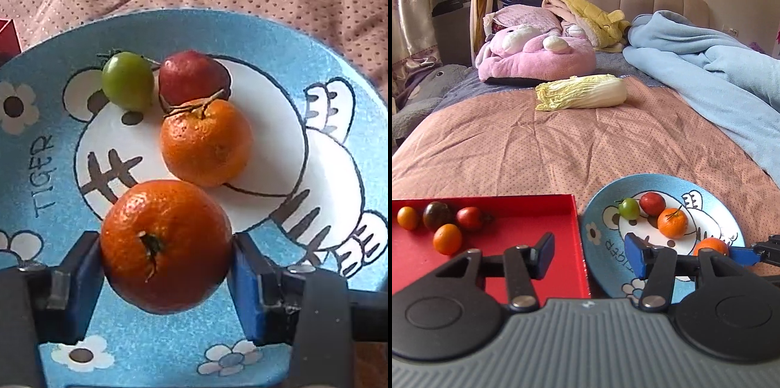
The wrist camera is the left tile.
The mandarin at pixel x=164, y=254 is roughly 3.5 centimeters across.
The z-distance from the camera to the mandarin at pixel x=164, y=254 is 12.3 centimeters.
